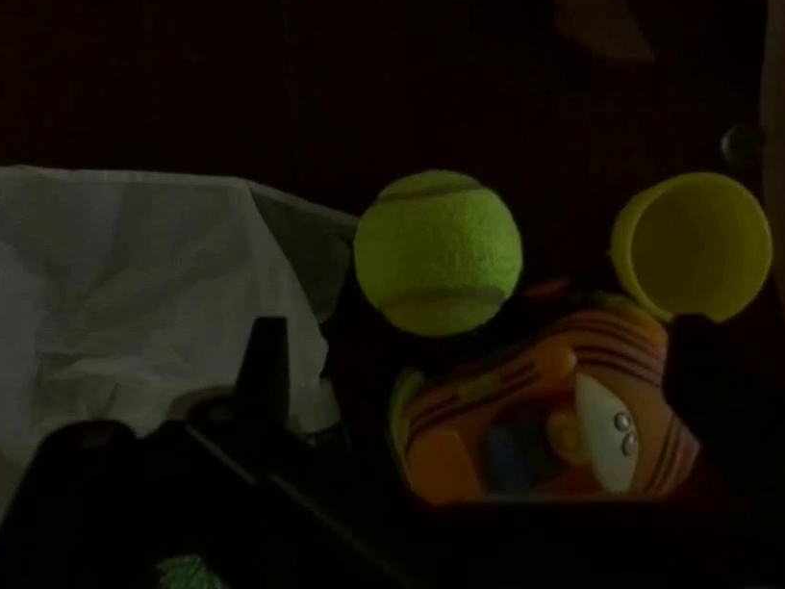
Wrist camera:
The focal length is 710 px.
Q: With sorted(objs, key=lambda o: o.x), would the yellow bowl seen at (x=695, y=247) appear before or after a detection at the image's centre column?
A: after
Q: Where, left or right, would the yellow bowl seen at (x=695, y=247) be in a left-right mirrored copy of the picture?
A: left
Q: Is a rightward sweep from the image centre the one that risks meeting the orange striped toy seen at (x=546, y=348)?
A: yes
